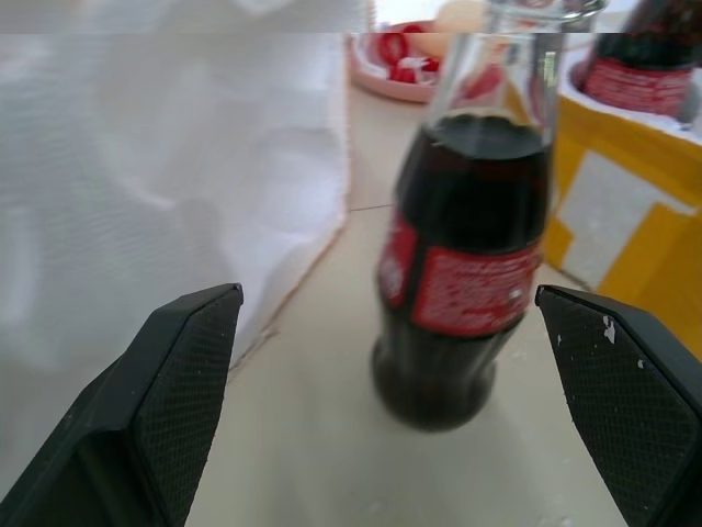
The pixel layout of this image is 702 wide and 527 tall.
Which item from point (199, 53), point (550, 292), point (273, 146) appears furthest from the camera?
point (273, 146)

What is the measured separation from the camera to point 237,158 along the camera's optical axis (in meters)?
0.200

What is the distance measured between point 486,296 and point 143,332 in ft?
0.326

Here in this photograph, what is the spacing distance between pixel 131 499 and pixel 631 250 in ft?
0.767

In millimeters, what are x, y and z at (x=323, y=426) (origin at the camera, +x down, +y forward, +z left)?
(76, 203, 13)

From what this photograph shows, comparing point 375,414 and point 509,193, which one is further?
point 375,414

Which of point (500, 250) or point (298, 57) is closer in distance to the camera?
point (500, 250)

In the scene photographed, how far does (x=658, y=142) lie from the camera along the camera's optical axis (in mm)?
187

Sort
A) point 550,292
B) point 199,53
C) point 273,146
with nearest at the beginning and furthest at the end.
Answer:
point 550,292
point 199,53
point 273,146

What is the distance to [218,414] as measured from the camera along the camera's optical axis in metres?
0.087

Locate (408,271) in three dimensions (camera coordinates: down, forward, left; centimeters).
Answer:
(0.2, 14.0, -1.9)

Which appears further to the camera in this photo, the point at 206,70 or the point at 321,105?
the point at 321,105

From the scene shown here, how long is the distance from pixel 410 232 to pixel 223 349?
0.069 meters

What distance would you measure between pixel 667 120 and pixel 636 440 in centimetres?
20.0

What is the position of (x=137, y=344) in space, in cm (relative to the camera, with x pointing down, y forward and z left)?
(1.3, 6.9, 3.4)

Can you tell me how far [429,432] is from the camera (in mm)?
200

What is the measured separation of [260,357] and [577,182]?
0.191 m

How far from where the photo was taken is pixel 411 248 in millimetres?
136

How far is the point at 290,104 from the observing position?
0.224 metres

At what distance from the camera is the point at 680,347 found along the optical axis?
0.068m

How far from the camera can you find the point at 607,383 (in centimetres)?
7.6

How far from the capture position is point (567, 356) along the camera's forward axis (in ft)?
0.297

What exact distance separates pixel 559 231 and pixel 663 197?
60mm
